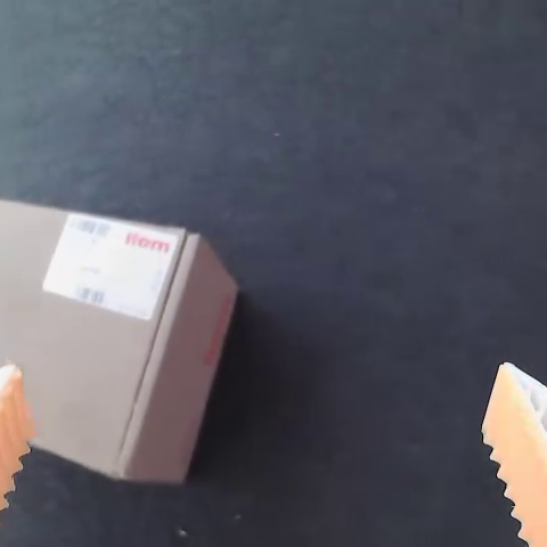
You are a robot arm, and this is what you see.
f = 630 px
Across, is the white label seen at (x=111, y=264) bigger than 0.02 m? Yes
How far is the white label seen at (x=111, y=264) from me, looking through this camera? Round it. Looking through the camera, the white label seen at (x=111, y=264) is about 32 cm away.
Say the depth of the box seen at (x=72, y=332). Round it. The box seen at (x=72, y=332) sits 31 cm from the camera.
